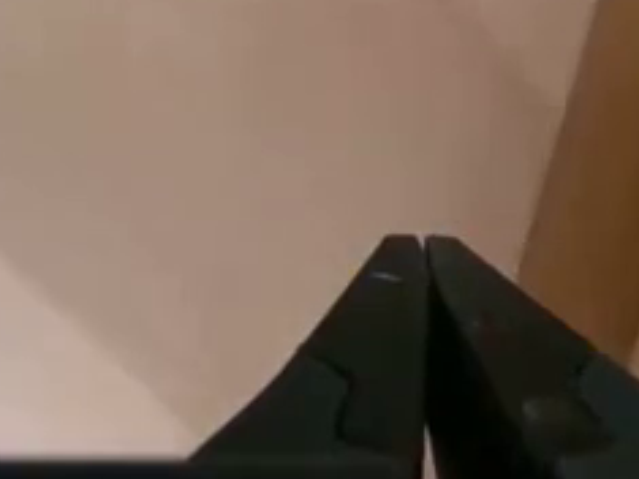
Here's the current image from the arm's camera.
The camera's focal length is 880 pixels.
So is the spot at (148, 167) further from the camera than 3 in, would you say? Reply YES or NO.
YES
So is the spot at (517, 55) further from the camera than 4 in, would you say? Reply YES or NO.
YES
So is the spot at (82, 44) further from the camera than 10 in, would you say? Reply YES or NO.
NO
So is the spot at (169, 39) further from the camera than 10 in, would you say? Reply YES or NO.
NO
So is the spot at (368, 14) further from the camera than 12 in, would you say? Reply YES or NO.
NO
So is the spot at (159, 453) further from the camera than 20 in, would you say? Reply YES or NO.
NO
